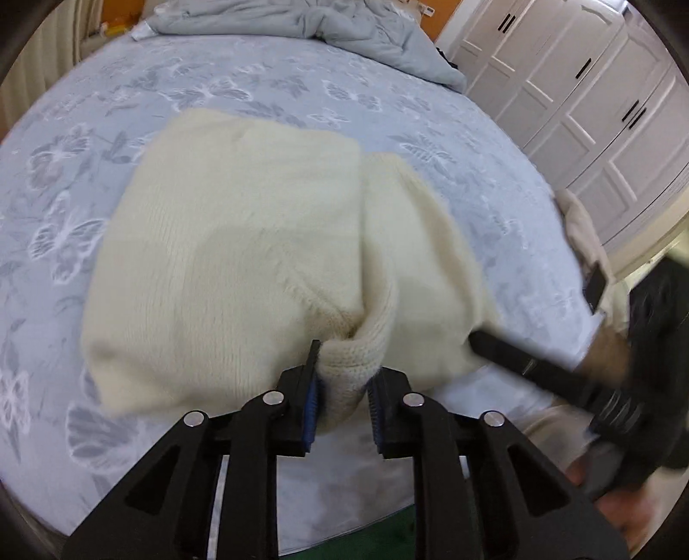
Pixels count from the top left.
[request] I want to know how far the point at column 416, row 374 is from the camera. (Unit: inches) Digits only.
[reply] 7.0
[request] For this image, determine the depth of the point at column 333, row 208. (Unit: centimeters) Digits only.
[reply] 16.4
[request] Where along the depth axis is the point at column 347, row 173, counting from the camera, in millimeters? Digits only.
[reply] 184
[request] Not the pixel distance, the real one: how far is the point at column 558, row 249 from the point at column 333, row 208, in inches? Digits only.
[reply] 23.8
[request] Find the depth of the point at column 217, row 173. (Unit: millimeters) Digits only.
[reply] 149
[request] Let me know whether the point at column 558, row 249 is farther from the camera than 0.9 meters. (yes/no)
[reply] no
